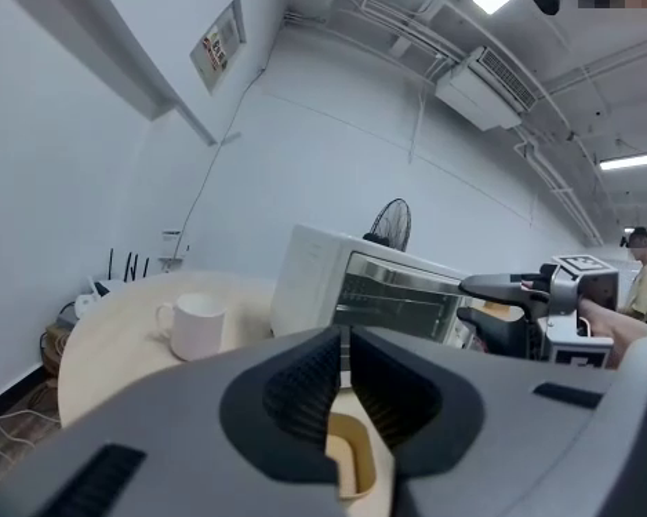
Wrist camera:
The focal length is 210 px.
1. point 389,174 vs point 473,230, which is further away
Tell me briefly.
Point 473,230 is the farther one.
2. Give an estimate of the distance between point 473,230 and point 389,174. Tell me briefly.
roughly 1.34 metres
3. is point 352,213 further away than 4 metres from cam
no
4. distance point 315,161 and point 175,168
Tell me briefly.
Straight line: 1.10 metres.
5. the camera and point 175,168 less than 0.5 metres apart?
no
6. Range to point 295,268? Tell me briefly.
Somewhere near 0.40 metres.
7. Report the point-to-point distance between point 295,268 and point 287,37. Tell me briefly.
The distance is about 2.43 metres.
